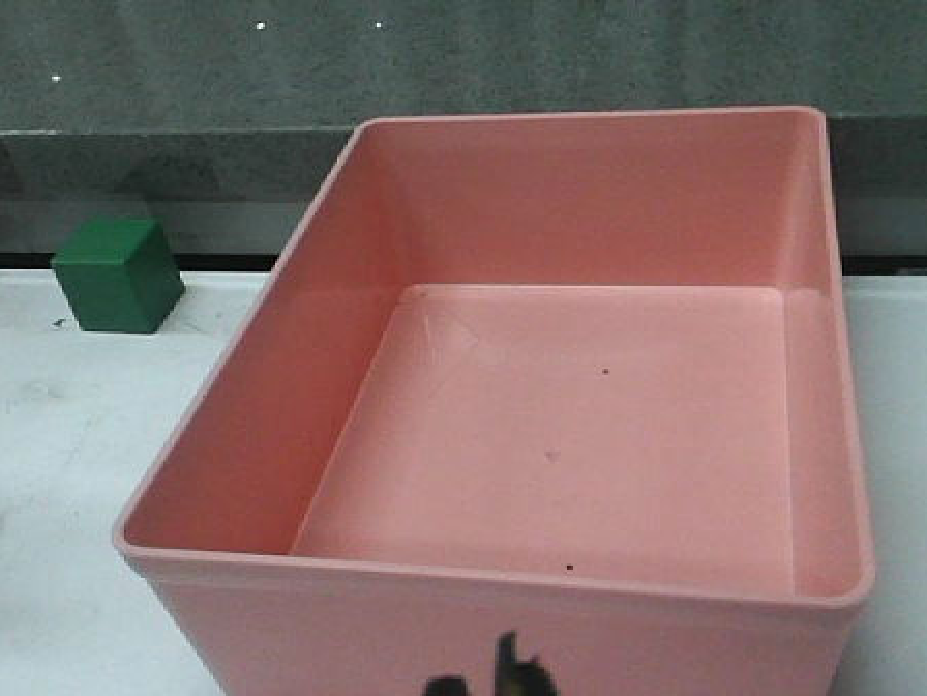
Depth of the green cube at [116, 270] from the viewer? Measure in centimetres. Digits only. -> 58.1
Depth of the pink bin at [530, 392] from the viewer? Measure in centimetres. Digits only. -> 52.5
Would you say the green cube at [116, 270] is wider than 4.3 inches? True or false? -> false
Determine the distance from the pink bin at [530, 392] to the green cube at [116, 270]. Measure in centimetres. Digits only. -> 24.9
